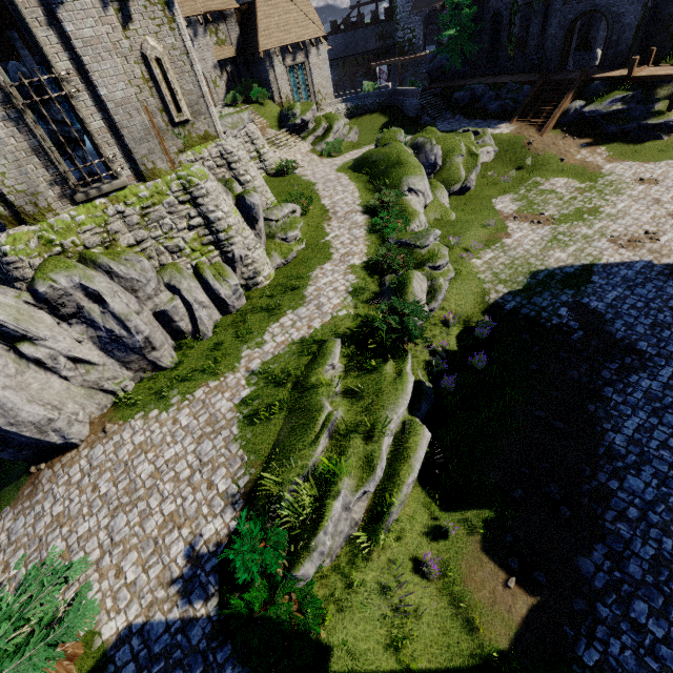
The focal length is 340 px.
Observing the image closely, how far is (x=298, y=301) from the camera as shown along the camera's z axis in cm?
1411

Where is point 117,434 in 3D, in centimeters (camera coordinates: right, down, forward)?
(-714, 320, 1095)

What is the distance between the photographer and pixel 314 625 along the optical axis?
697 centimetres

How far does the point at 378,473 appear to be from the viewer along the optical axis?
27.1 ft

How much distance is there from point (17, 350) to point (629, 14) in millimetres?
40795

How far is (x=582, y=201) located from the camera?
790 inches

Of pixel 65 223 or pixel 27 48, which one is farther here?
pixel 27 48

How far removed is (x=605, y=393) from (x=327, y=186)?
58.7ft

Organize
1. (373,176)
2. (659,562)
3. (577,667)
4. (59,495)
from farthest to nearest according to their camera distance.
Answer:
(373,176), (59,495), (659,562), (577,667)

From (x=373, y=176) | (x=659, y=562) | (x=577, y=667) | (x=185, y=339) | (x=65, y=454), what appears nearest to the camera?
(x=577, y=667)

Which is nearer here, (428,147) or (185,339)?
(185,339)

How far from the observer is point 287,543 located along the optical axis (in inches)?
302

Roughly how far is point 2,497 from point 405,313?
592 inches

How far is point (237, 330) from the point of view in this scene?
13.4 metres

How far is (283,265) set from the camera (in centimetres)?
1623

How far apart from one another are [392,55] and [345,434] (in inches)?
2452

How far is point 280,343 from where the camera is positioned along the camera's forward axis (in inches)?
488

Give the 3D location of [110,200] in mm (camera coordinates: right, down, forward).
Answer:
(-7881, -4758, 11758)

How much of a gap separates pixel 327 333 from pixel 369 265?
4.61 meters

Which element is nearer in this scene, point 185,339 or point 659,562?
point 659,562

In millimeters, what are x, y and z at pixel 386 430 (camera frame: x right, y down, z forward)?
(1328, 2502, 8945)

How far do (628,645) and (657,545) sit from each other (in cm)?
240

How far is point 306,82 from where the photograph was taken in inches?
1259
